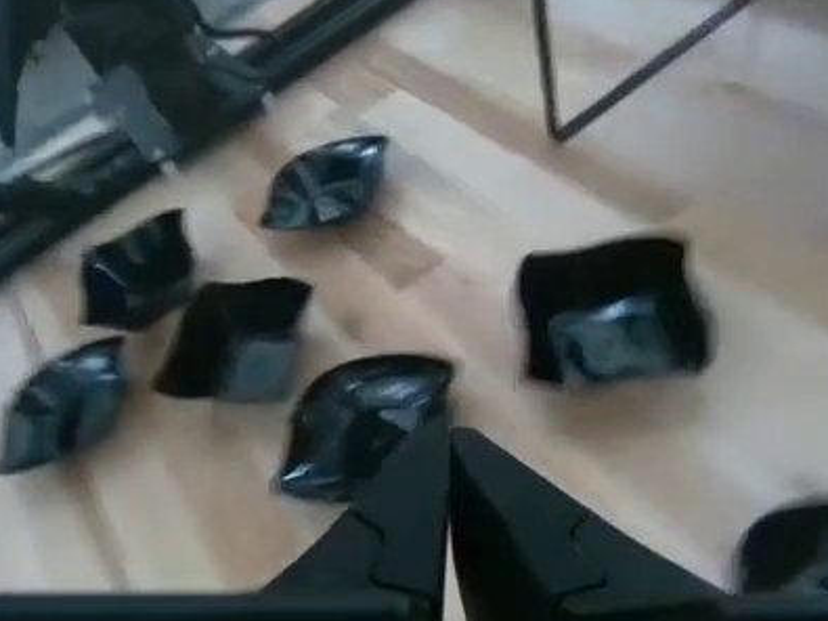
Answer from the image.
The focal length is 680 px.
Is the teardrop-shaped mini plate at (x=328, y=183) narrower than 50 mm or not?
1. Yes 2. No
2
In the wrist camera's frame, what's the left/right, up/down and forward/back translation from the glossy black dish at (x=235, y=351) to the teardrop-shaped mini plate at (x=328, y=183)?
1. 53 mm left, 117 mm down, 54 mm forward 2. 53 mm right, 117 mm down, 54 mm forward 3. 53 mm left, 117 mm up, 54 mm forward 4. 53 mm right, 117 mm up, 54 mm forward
4
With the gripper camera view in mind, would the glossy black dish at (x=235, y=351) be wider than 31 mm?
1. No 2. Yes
2
